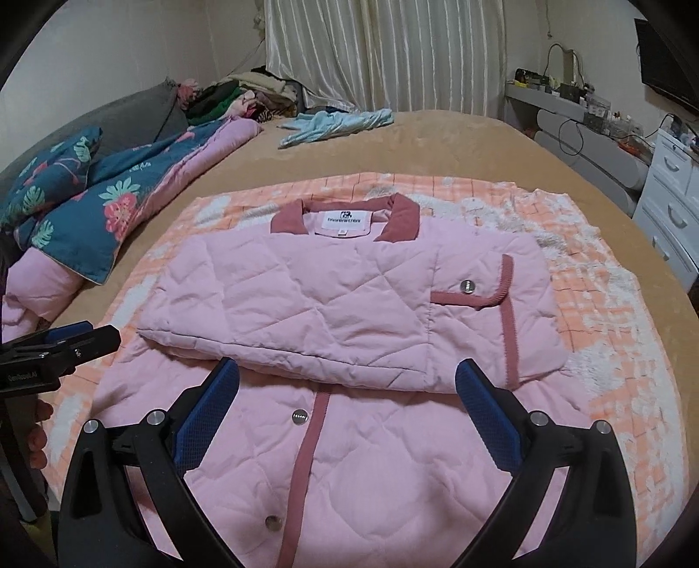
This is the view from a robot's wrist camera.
Looking at the spot at column 474, row 497 and the spot at column 276, row 72, the camera sits closer to the spot at column 474, row 497.
Relative to the camera, the spot at column 509, row 142 sits at a depth of 78.9 centimetres.
In terms of distance to the camera, between the spot at column 263, row 70 and the spot at column 304, row 432 the larger belongs to the spot at column 263, row 70.
